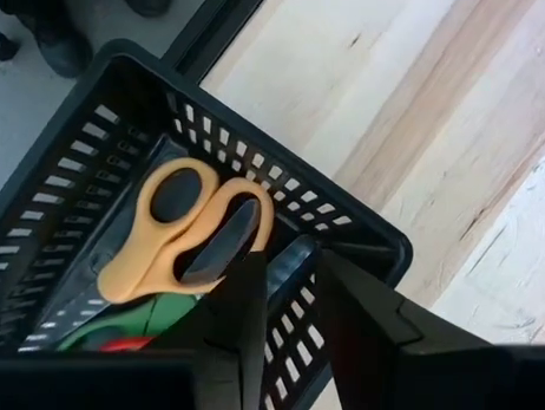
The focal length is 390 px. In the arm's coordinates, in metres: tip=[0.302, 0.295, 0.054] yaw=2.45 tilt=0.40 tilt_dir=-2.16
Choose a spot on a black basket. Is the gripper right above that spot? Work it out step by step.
Black basket: at (131, 106)
Spot straight below the gripper: (293, 257)
Gap right in the image ≈ -0.056 m
Gap up in the image ≈ 0.054 m
Image right, in the arm's axes = (cos(yaw), sin(yaw)) = (cos(2.45), sin(2.45)) = (-0.770, 0.638)
Image up, in the arm's axes = (-sin(yaw), cos(yaw)) = (-0.638, -0.770)
Move = gap right * image right + gap up * image up = -0.056 * (-0.770, 0.638) + 0.054 * (-0.638, -0.770) = (0.009, -0.077) m
Goal = tip + move = (0.302, 0.295) + (0.009, -0.077) = (0.311, 0.218) m
Distance to move = sqrt(0.009^2 + (-0.077)^2) = 0.078 m
Lined up (within 0.02 m)? 0.078 >= 0.02, so no
